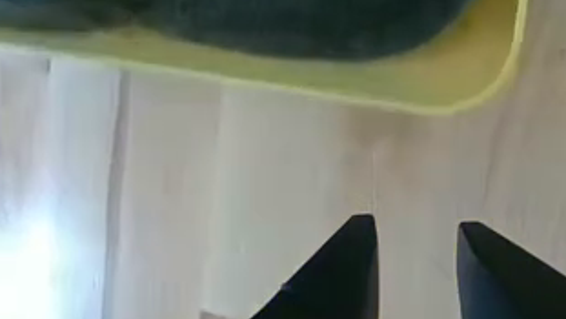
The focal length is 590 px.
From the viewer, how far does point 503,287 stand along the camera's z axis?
0.076m

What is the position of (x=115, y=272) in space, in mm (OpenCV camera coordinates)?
(-69, 47, 262)

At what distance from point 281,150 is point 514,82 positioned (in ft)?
0.285

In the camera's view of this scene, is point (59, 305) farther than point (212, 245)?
Yes

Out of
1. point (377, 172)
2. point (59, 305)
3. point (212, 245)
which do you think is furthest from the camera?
point (59, 305)

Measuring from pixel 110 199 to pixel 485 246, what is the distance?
198 mm

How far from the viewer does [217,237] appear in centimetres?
23.6

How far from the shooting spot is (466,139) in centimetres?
18.7

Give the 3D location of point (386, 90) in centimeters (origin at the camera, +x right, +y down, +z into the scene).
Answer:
(3.6, -2.4, 19.7)

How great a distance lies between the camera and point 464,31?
18.3 cm

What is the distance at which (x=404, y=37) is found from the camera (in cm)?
18.3

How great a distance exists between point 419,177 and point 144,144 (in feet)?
0.376

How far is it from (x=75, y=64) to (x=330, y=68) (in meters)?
0.117

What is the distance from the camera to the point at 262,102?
0.726ft

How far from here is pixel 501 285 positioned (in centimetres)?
7.6

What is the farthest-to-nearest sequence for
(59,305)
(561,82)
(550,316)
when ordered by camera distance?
(59,305) > (561,82) > (550,316)

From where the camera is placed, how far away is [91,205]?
264 mm

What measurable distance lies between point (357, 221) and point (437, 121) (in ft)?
0.326

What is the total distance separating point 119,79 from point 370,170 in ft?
0.371

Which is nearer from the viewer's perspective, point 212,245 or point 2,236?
point 212,245

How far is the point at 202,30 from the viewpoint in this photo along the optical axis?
0.207 m

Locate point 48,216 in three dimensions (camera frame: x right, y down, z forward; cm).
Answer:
(-10.1, 2.4, 27.6)

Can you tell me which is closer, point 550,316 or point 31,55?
point 550,316
